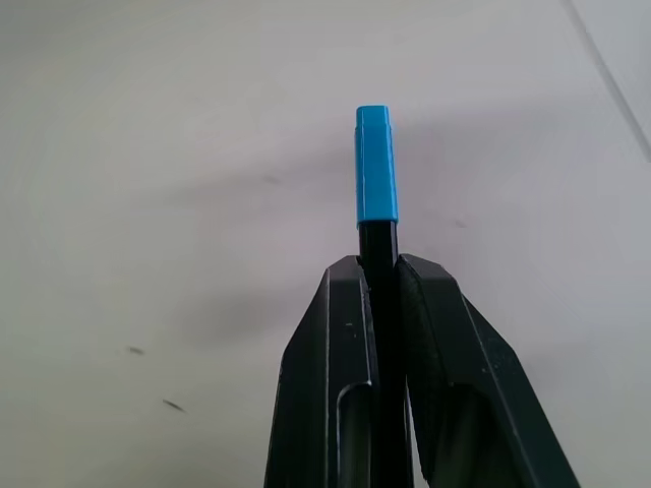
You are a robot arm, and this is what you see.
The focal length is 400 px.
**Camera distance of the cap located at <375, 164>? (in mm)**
Estimated at 101 millimetres.

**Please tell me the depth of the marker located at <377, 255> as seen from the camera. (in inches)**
Depth: 3.6 inches.

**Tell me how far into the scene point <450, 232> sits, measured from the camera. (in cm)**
Its depth is about 14.3 centimetres.

